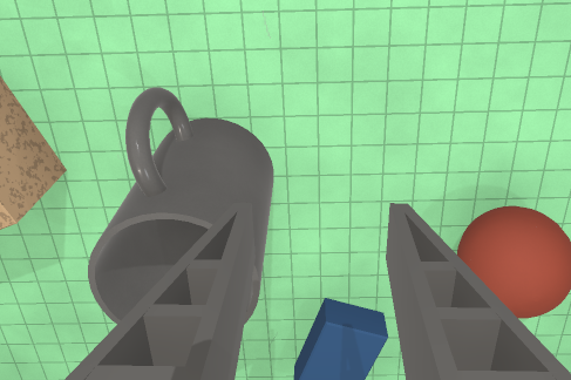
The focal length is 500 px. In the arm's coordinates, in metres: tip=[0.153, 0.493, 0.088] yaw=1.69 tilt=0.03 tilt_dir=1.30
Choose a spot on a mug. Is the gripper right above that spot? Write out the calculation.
Mug: at (185, 192)
Spot straight below the gripper: (313, 65)
Gap right in the picture ≈ -0.057 m
Gap up in the picture ≈ -0.032 m
Picture right, in the arm's axes = (cos(yaw), sin(yaw)) = (cos(1.69), sin(1.69)) = (-0.119, 0.993)
Picture up, in the arm's axes = (-sin(yaw), cos(yaw)) = (-0.993, -0.119)
Move = gap right × picture right + gap up × picture up = -0.057 × (-0.119, 0.993) + (-0.032) × (-0.993, -0.119) = (0.039, -0.053) m
Target = tip + move = (0.153, 0.493) + (0.039, -0.053) = (0.192, 0.440) m
Length of the move = √(0.039² + (-0.053)²) = 0.066 m
Lined up (within 0.02 m)? 0.066 ≥ 0.02, so no
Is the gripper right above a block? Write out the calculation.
Block: at (339, 351)
Spot straight below the gripper: (313, 65)
Gap right in the picture ≈ 0.017 m
Gap up in the picture ≈ -0.196 m
Picture right, in the arm's axes = (cos(yaw), sin(yaw)) = (cos(1.69), sin(1.69)) = (-0.119, 0.993)
Picture up, in the arm's axes = (-sin(yaw), cos(yaw)) = (-0.993, -0.119)
Move = gap right × picture right + gap up × picture up = 0.017 × (-0.119, 0.993) + (-0.196) × (-0.993, -0.119) = (0.193, 0.040) m
Target = tip + move = (0.153, 0.493) + (0.193, 0.040) = (0.346, 0.533) m
Length of the move = √(0.193² + 0.040²) = 0.197 m
Lined up (within 0.02 m)? 0.197 ≥ 0.02, so no
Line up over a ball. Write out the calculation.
Ball: at (521, 258)
Spot straight below the gripper: (313, 65)
Gap right in the picture ≈ 0.112 m
Gap up in the picture ≈ -0.093 m
Picture right, in the arm's axes = (cos(yaw), sin(yaw)) = (cos(1.69), sin(1.69)) = (-0.119, 0.993)
Picture up, in the arm's axes = (-sin(yaw), cos(yaw)) = (-0.993, -0.119)
Move = gap right × picture right + gap up × picture up = 0.112 × (-0.119, 0.993) + (-0.093) × (-0.993, -0.119) = (0.079, 0.122) m
Target = tip + move = (0.153, 0.493) + (0.079, 0.122) = (0.232, 0.615) m
Length of the move = √(0.079² + 0.122²) = 0.145 m
Lined up before the move (within 0.02 m)? 0.145 ≥ 0.02, so no
